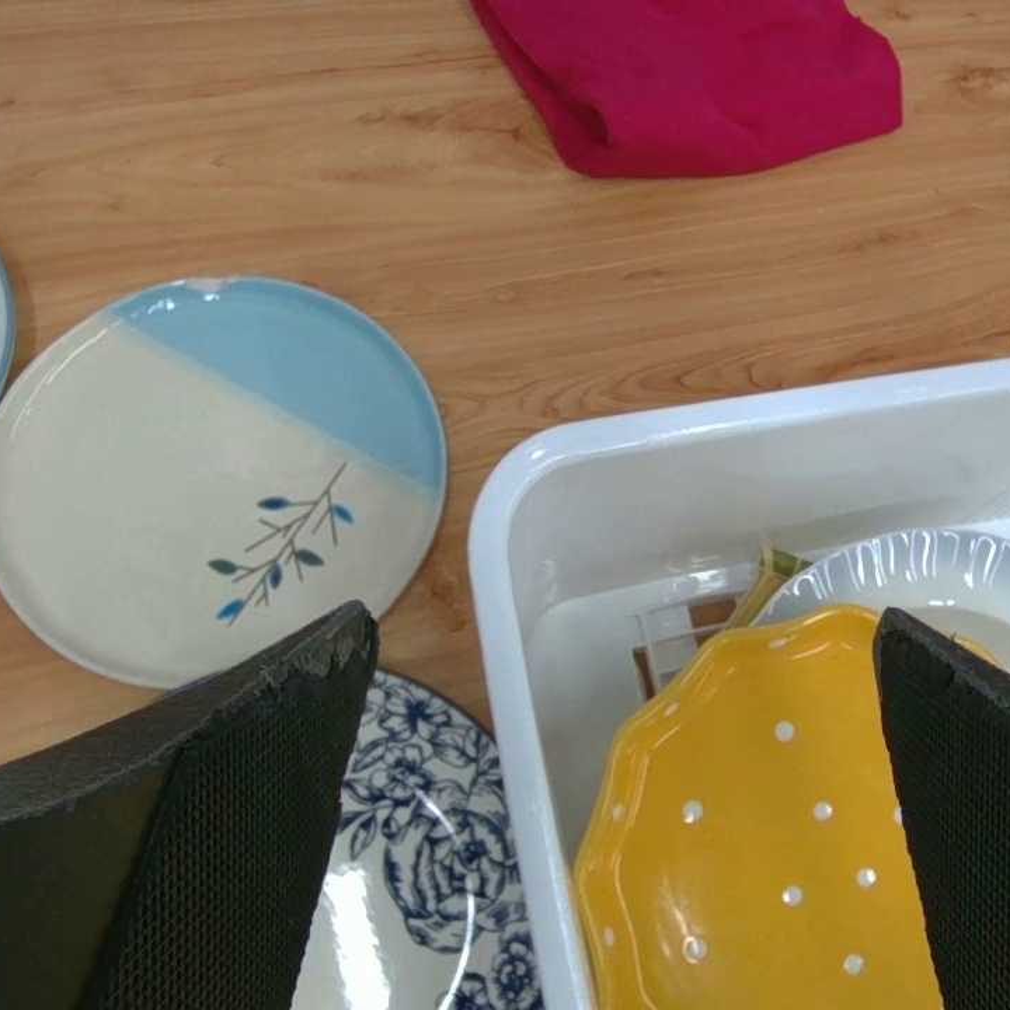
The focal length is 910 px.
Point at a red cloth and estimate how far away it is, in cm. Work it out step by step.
Location: (678, 86)
Opposite edges: (523, 89), (899, 89)
Size in pixels = 899 - 523 = 376 px
Actual size: about 22.8 cm
Depth = focal length * actual size / size in pixels = 910 * 22.8 / 376 = 55.2 cm
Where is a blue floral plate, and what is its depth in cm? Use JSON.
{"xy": [422, 934], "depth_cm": 37.7}
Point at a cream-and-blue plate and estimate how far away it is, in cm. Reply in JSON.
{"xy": [211, 472], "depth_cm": 43.2}
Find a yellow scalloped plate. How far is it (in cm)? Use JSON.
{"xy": [746, 892], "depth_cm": 33.3}
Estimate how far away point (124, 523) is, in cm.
41.7
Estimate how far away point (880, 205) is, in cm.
55.9
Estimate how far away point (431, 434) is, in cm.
45.1
